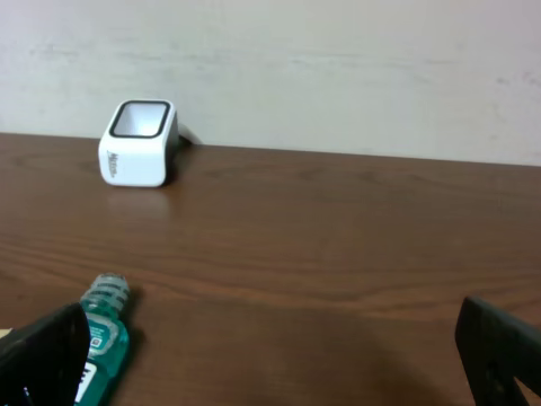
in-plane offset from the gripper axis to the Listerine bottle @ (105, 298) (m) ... 0.13 left / 0.12 down
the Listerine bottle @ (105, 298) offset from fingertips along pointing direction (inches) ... 6
